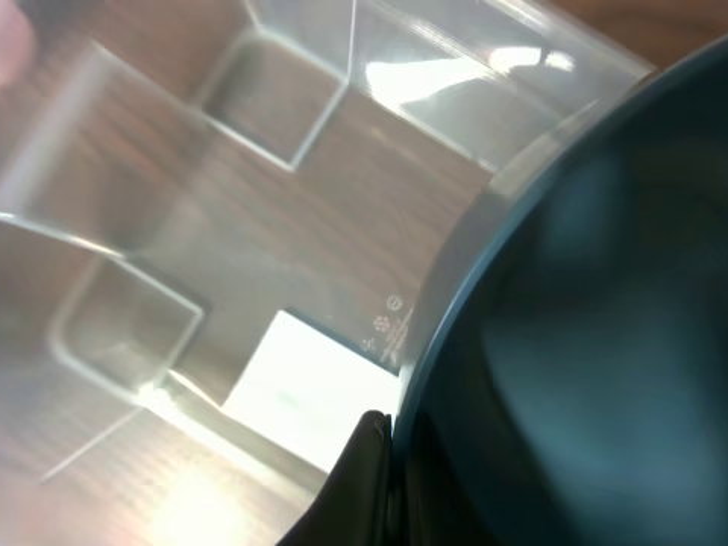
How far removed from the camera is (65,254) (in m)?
0.32

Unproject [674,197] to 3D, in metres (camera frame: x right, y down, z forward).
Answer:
(0.095, -0.023, 0.145)

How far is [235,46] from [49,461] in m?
0.29

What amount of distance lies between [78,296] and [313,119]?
0.608 feet

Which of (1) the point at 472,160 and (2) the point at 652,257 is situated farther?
(1) the point at 472,160

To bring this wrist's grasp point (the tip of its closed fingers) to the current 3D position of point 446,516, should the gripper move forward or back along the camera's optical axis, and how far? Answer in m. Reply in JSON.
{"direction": "back", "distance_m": 0.036}

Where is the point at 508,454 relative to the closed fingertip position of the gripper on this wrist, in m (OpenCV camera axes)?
(0.039, 0.021, 0.053)

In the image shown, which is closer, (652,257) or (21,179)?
(652,257)

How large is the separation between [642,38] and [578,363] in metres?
0.27

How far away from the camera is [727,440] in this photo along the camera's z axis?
0.497 ft

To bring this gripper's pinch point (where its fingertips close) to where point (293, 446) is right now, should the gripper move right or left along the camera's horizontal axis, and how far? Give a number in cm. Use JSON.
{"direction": "left", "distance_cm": 4.8}

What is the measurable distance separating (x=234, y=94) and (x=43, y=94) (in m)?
0.12

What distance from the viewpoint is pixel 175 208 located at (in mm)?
317

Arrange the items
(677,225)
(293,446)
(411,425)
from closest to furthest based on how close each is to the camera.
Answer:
1. (411,425)
2. (677,225)
3. (293,446)

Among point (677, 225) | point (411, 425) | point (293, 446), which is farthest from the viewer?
point (293, 446)

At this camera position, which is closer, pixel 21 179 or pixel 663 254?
pixel 663 254

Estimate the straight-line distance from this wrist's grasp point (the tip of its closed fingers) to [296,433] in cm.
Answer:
22.6

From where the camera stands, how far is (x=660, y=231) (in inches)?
5.80

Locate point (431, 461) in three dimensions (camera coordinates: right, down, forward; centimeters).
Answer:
(1.0, 2.8, 7.3)

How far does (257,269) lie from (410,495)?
26.0 cm

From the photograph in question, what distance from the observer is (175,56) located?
324 mm

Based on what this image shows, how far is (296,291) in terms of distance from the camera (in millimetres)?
310

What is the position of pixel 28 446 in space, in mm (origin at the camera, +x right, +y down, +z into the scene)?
(-207, 108, 314)

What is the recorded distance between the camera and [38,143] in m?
0.33

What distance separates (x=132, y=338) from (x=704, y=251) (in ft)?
1.00

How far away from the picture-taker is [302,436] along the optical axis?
0.31 meters

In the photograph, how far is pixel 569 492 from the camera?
0.492 ft
